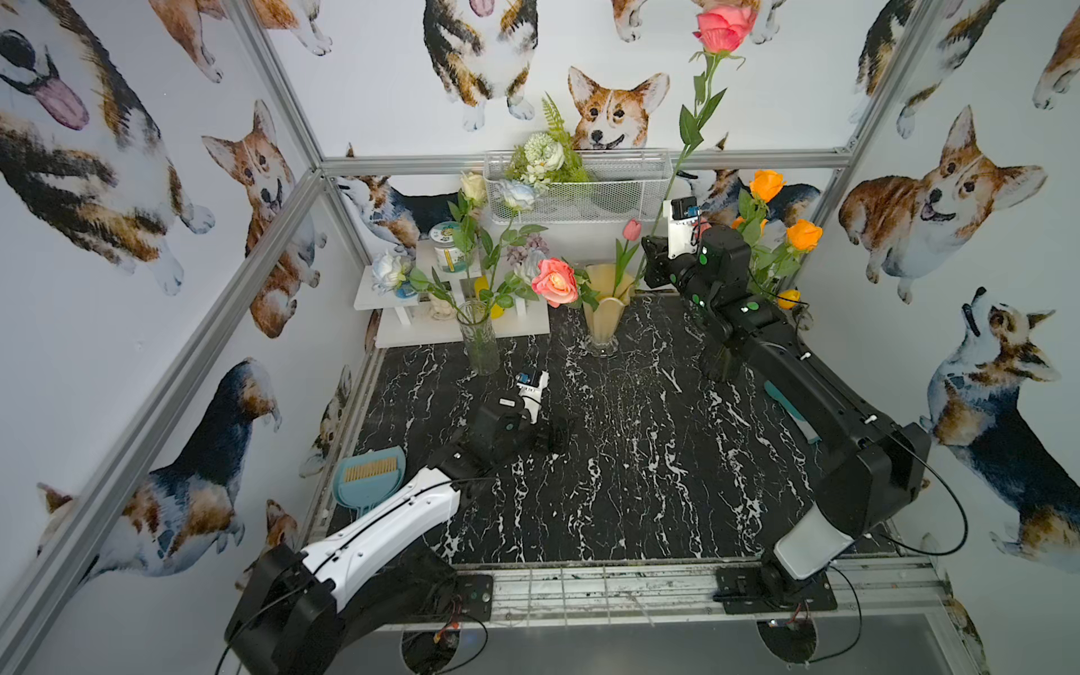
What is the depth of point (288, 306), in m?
0.84
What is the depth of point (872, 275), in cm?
93.2
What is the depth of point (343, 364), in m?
1.06
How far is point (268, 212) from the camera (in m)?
0.79
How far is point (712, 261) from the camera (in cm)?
58.0
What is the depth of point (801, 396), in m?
0.51
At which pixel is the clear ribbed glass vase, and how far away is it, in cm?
(484, 354), 101.1 cm
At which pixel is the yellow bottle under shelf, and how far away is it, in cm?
(496, 312), 115.4 cm
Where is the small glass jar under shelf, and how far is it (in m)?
(437, 309), 1.174 m
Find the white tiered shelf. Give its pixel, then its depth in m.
(445, 293), 0.890 m
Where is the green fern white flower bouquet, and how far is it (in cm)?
(549, 157), 78.9 cm
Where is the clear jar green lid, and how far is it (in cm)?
(448, 255), 93.3 cm
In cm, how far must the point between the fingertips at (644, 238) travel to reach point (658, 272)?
10.4
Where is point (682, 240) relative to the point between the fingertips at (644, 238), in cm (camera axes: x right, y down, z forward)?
4.3, 2.5, -9.7
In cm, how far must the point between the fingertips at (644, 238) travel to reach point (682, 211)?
13.7
